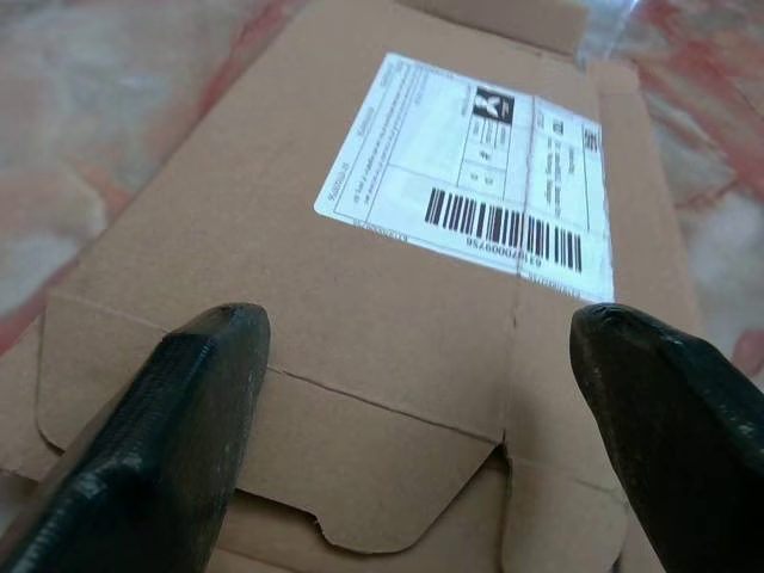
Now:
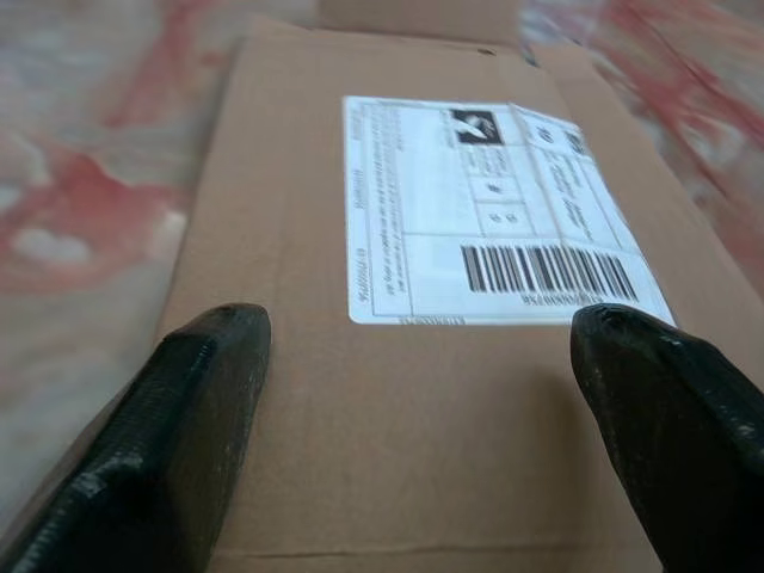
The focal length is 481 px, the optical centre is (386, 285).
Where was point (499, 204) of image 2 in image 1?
moved
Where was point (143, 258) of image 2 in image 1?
hidden
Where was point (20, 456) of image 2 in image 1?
out of view
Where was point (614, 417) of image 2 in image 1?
on the gripper
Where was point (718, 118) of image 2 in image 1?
out of view
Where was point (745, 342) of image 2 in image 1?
out of view
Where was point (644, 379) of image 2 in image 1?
on the gripper
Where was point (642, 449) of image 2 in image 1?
on the gripper
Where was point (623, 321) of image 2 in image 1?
on the gripper
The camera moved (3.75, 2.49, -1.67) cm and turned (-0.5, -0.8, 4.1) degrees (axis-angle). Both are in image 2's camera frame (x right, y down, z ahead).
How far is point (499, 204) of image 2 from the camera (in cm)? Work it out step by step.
Same point in image 1: it moved, so can't triangulate
Depth ≈ 14.4 cm
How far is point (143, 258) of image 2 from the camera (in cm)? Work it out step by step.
Same point in image 1: hidden, so can't triangulate
Depth ≈ 13.1 cm
